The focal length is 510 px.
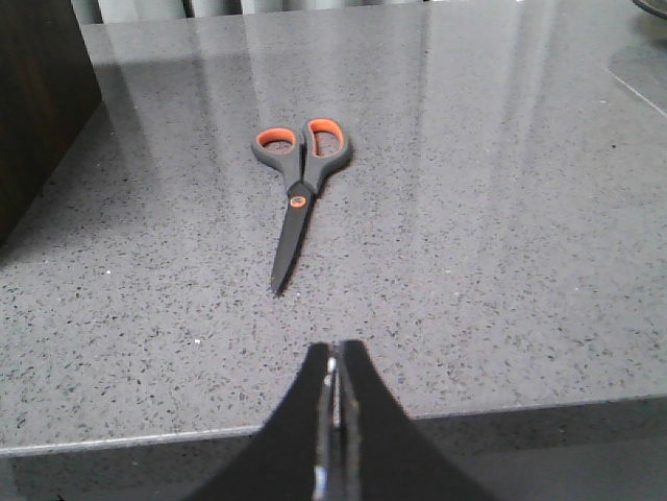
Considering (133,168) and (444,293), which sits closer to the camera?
(444,293)

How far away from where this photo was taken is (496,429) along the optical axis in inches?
9.25

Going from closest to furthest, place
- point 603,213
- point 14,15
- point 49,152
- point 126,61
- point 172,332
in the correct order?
point 172,332 < point 603,213 < point 14,15 < point 49,152 < point 126,61

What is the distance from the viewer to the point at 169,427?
226mm

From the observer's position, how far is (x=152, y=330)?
0.270 meters

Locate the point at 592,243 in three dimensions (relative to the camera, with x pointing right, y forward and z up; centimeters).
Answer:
(15.4, 31.0, -0.2)

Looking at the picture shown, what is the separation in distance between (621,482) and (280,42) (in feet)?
1.811

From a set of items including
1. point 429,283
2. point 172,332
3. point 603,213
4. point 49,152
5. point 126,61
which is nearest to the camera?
point 172,332

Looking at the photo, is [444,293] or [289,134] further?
[289,134]

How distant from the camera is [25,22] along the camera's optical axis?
37.6 centimetres

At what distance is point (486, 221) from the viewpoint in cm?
33.1

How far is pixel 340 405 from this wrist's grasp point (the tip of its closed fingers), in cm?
2.8

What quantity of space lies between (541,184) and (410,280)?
0.456 feet

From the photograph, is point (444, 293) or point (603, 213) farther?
point (603, 213)

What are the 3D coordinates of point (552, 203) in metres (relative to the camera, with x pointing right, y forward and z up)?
(0.144, 0.344, 0.025)

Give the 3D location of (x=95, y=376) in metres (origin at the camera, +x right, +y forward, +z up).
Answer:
(-0.117, 0.248, -0.066)

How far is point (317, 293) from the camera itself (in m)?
0.286

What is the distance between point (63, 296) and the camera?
29.2 centimetres

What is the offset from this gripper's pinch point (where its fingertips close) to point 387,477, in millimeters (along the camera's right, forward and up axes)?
(6, -51, 1)

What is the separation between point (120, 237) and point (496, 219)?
0.801 feet

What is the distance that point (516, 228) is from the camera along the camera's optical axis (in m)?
0.325

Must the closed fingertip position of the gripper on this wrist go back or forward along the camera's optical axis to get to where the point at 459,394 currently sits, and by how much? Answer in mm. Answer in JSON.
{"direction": "forward", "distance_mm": 116}

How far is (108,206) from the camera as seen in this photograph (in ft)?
1.181

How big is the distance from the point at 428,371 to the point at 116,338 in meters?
0.160

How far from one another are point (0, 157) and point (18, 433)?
0.192 meters

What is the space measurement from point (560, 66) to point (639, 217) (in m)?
0.259

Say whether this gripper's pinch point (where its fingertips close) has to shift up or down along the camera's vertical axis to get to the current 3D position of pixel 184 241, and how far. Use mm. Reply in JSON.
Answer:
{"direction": "up", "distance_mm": 31}
